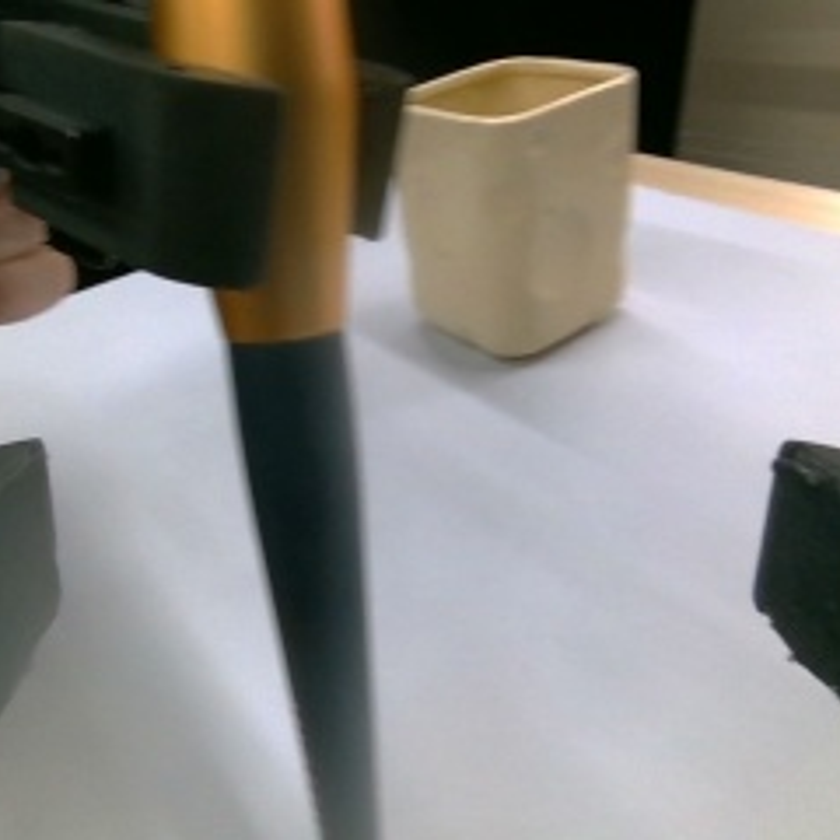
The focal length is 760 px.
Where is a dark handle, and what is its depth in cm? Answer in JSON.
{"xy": [299, 509], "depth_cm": 9.0}
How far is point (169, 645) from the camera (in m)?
0.24
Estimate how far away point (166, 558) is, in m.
0.28
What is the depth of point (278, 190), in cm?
7.8
